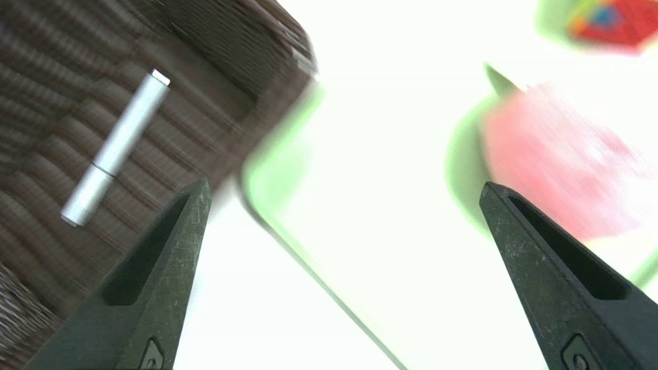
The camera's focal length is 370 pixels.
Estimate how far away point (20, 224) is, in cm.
29.4
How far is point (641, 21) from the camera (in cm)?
26.0
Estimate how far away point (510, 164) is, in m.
0.231
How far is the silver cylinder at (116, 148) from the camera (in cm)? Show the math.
Actual span ≈ 14.3 cm
Endpoints: (69, 224), (163, 74)
Apparent span = √((163 - 69)² + (224 - 74)²) = 177 px
Depth = focal length · actual span / apparent span = 370 · 14.3 / 177 = 29.9 cm
